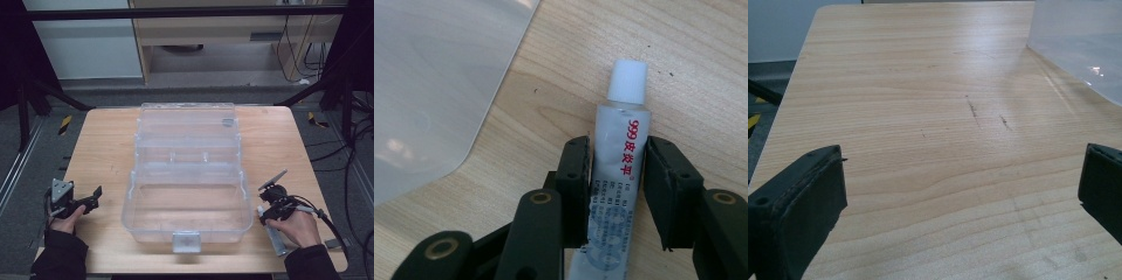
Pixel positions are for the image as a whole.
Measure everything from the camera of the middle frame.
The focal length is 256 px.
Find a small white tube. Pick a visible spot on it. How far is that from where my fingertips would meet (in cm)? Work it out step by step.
Where the fingertips would meet: pixel (616, 155), depth ≈ 11.2 cm
Small white tube: pixel (621, 120), depth ≈ 8.5 cm
Forward = object depth − fingertip depth = 8.5 − 11.2 = -2.7 cm
Right of the fingertips ≈ 0.0 cm
Down from the fingertips ≈ -1.3 cm
Straight-line distance = √(forward² + right² + down²) = √((-2.7)² + 0.0² + (-1.3)²) = 3.0 cm
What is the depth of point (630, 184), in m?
0.089
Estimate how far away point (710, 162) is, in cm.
11.6
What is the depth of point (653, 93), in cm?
11.4
